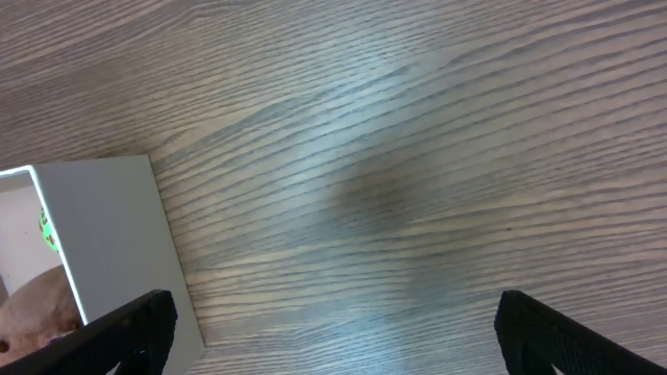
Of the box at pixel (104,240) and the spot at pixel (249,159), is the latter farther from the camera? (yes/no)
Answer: yes
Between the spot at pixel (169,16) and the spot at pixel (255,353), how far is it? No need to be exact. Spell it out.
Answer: thirty centimetres
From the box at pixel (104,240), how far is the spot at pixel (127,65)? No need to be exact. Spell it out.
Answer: fifteen centimetres
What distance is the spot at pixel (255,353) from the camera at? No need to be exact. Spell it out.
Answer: thirty-one centimetres
